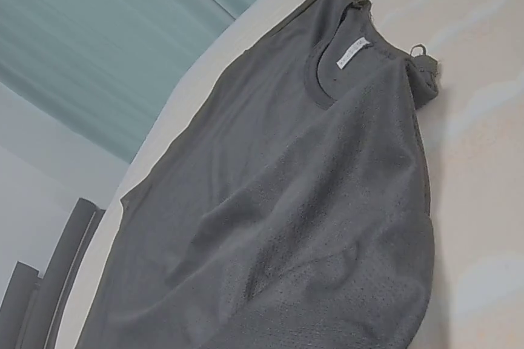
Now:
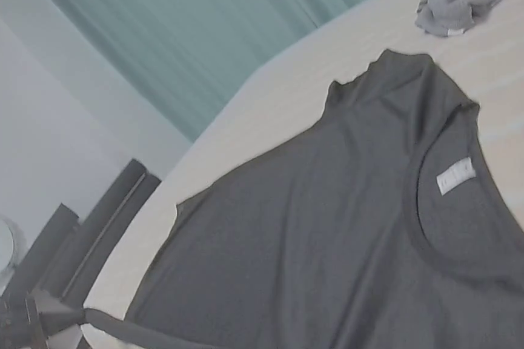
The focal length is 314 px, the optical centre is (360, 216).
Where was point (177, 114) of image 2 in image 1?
[115, 142]
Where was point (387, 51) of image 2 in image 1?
[293, 13]
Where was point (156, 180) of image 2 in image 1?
[103, 211]
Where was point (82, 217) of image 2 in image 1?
[41, 270]
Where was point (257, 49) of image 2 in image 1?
[181, 57]
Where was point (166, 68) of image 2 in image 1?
[94, 97]
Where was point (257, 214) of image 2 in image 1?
[172, 226]
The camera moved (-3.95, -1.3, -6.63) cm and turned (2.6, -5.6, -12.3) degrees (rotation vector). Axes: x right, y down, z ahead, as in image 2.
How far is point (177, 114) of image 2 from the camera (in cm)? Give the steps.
In image 1: (115, 142)
Lens distortion: too large to triangulate
Depth by eye ≈ 241.4 cm
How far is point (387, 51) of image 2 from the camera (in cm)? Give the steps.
In image 1: (293, 13)
Lens distortion: too large to triangulate
Depth by eye ≈ 49.5 cm
